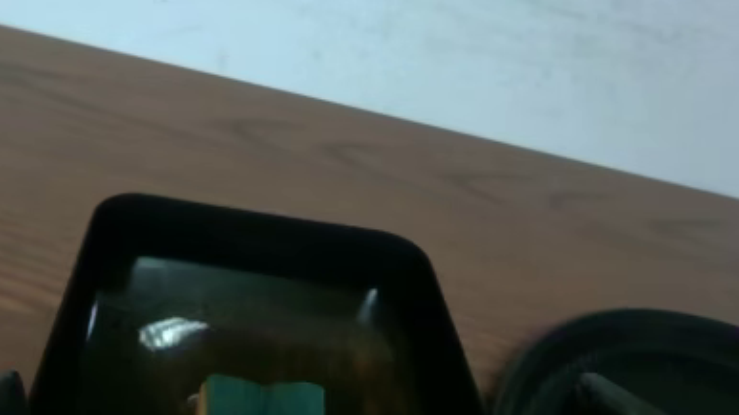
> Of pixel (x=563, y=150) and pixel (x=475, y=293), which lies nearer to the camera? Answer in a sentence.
The closer one is pixel (x=475, y=293).
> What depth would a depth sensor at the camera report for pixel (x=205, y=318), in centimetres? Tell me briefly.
Looks like 32.1 cm.
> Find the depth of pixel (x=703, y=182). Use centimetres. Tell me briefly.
Close to 69.2 cm.
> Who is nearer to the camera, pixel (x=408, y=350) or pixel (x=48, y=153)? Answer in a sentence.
Pixel (x=408, y=350) is nearer.
